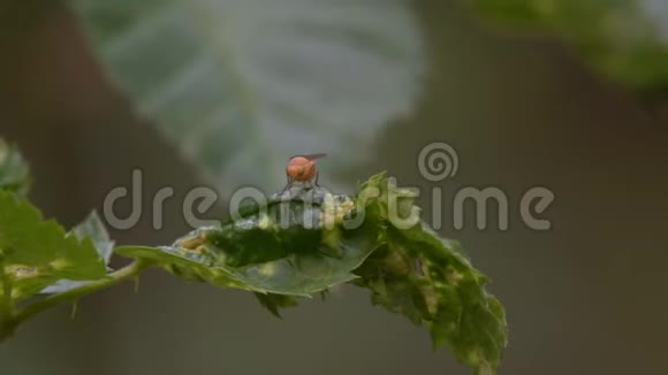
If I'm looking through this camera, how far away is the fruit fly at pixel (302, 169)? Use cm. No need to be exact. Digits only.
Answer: 15
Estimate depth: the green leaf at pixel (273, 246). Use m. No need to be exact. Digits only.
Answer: 0.14
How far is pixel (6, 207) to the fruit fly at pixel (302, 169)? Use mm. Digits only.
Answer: 27
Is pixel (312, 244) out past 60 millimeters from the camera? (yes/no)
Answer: Yes
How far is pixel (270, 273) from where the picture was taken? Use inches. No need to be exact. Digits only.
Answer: 5
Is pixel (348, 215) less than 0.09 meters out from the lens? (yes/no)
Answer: No
